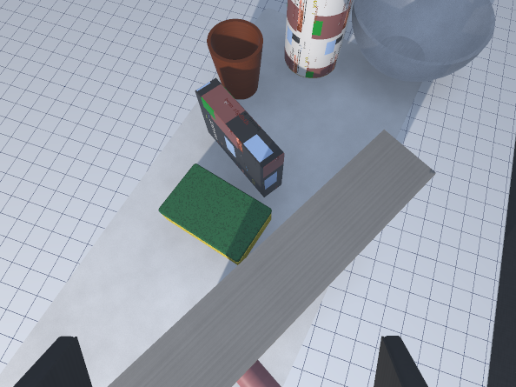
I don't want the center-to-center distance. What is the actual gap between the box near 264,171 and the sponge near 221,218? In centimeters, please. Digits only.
1.4
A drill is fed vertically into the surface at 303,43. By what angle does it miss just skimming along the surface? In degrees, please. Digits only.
0
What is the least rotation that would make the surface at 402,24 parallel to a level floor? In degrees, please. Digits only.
39
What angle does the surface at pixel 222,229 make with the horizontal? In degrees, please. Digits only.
0
